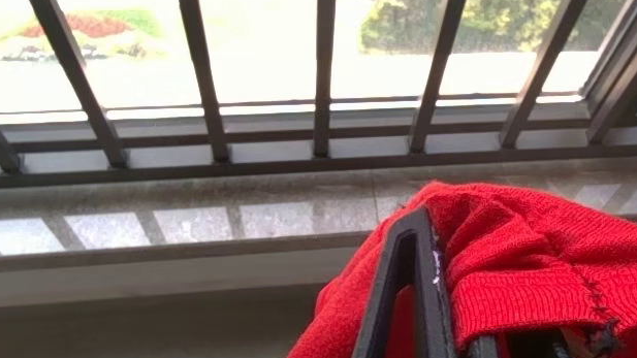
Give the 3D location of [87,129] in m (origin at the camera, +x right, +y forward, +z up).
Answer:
(-0.299, 0.921, 0.062)

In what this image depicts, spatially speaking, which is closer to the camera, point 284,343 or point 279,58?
point 279,58

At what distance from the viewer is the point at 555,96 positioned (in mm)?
943

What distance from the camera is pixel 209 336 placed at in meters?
1.147

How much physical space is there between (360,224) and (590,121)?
1.153 ft

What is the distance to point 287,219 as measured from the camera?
0.945 m

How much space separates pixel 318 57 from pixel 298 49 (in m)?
0.058

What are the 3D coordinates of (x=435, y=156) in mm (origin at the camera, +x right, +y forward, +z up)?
(162, 927, 31)

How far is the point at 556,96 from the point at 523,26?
18.3 centimetres

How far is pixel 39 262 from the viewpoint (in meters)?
0.929

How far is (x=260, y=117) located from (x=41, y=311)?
55.5 centimetres

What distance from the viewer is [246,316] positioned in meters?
1.163

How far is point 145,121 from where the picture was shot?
914mm

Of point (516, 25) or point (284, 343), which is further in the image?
point (284, 343)

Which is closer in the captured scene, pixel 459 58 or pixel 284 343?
pixel 459 58

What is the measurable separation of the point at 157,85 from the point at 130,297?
466 millimetres

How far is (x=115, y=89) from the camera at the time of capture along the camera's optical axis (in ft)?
2.827

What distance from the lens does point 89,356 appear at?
3.712ft

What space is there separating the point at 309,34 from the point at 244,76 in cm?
10.9

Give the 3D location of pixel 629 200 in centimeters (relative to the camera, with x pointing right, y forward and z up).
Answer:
(46.7, 96.8, -3.0)

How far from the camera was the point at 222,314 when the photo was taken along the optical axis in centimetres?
116.4
